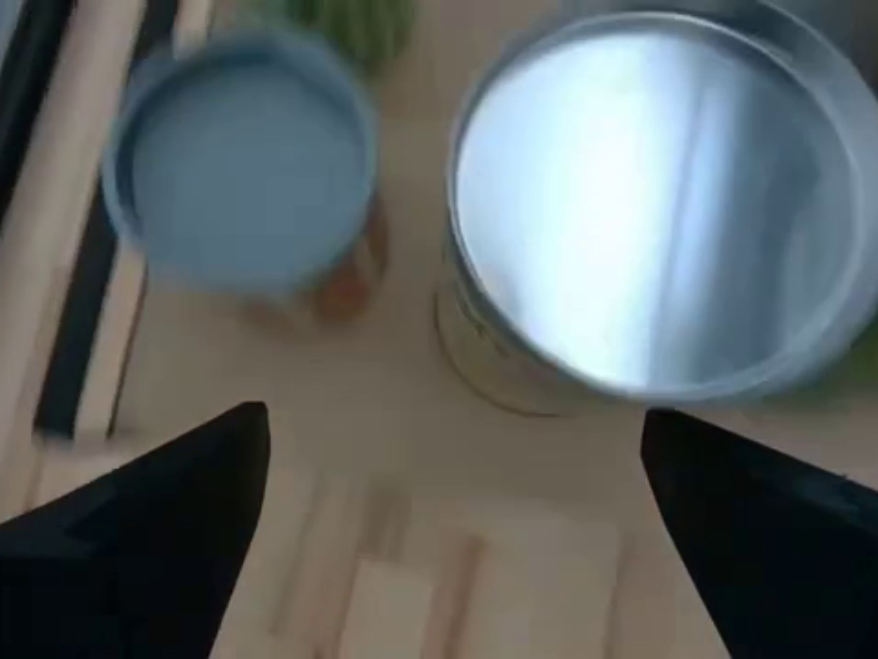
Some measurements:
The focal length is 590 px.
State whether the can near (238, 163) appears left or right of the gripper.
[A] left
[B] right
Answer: [A] left
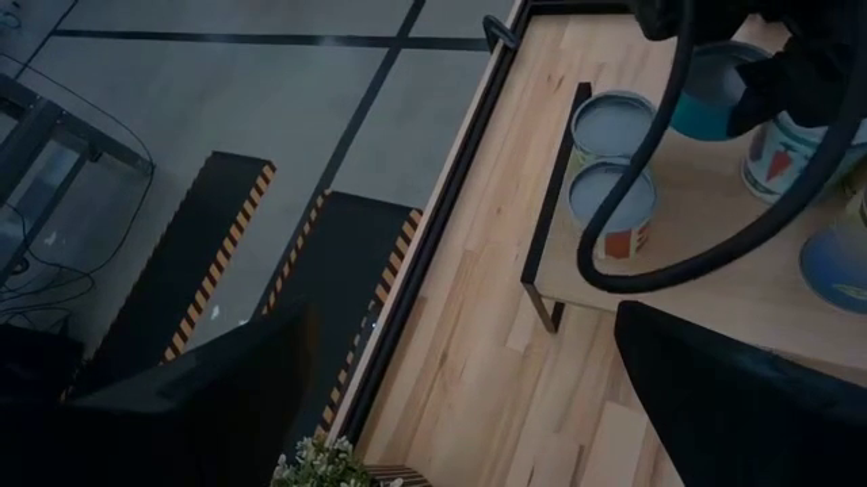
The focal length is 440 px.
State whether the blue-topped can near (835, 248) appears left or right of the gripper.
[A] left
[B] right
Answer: [B] right
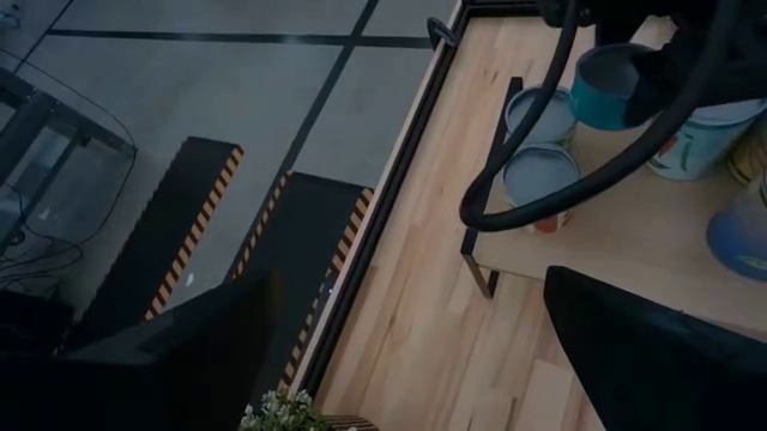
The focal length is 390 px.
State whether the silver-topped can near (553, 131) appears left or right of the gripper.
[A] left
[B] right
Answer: [B] right
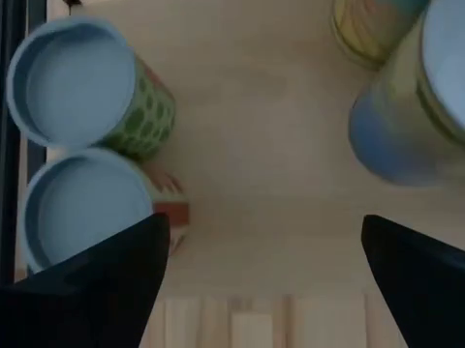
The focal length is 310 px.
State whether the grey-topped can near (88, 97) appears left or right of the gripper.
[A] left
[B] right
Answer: [A] left
